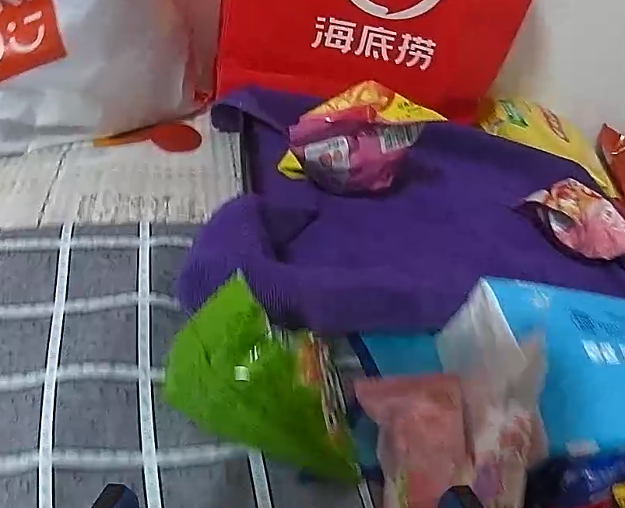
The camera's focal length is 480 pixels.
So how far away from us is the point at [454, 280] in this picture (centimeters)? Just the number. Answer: 28.2
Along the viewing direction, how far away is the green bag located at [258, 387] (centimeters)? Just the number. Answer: 15.7
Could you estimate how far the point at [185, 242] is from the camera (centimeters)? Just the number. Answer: 25.1
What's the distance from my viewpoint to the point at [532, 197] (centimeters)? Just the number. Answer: 33.9
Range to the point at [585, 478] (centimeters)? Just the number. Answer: 15.6
